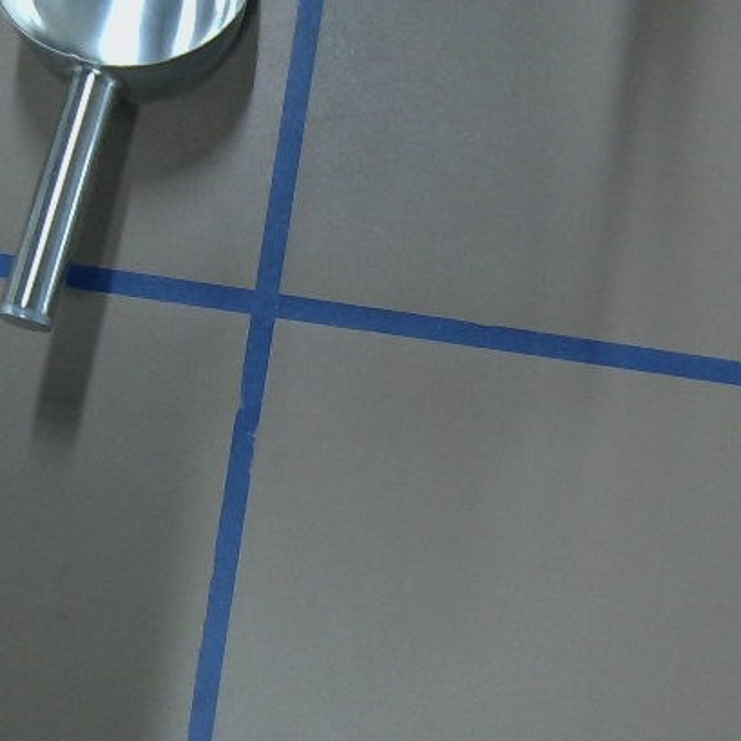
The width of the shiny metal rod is 1.6cm.
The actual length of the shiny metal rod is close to 9.8cm.
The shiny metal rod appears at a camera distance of 28.9cm.
